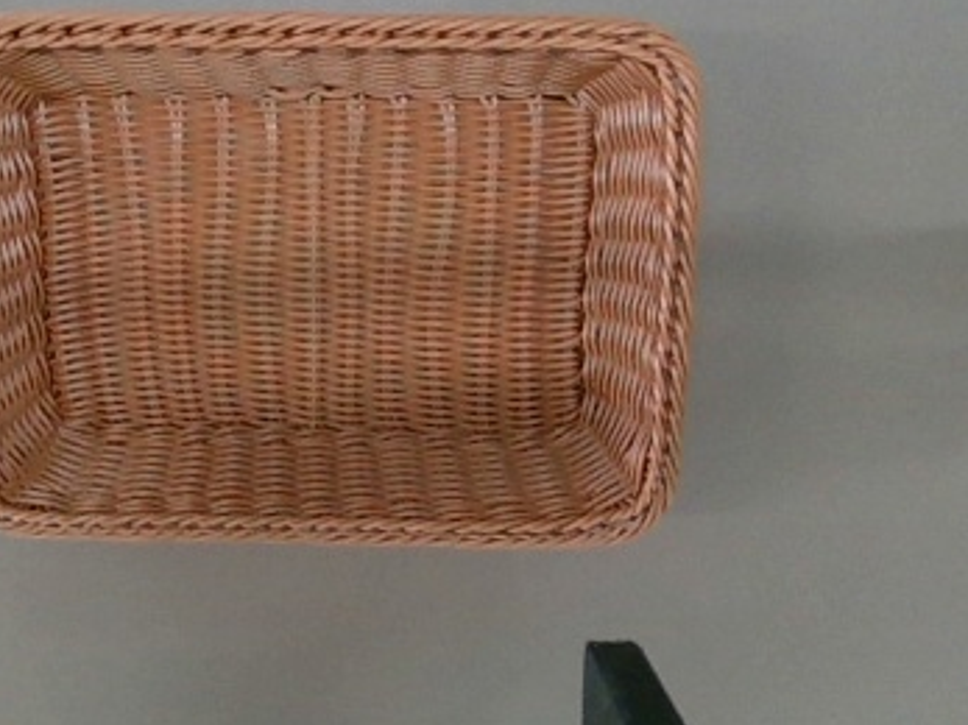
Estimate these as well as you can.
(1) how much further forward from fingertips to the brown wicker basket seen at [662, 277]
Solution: About 32.4 cm, forward only.
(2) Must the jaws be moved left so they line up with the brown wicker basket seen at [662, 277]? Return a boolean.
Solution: false
